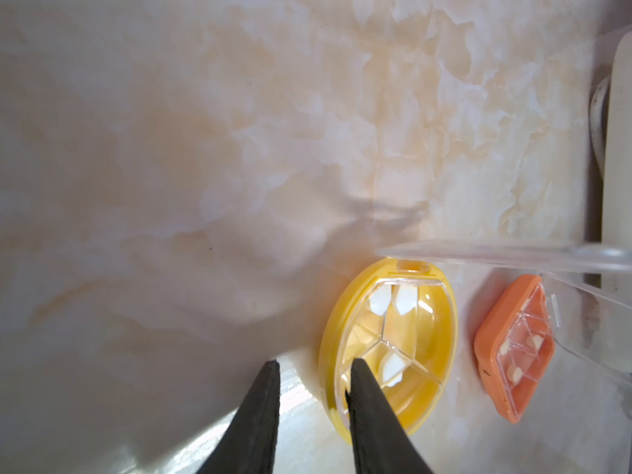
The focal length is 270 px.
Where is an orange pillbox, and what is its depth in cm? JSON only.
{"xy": [516, 352], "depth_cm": 17.0}
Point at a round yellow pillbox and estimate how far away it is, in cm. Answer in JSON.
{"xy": [388, 348], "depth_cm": 12.0}
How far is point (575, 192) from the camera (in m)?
0.222
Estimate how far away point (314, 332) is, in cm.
10.6
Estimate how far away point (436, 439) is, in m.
0.153
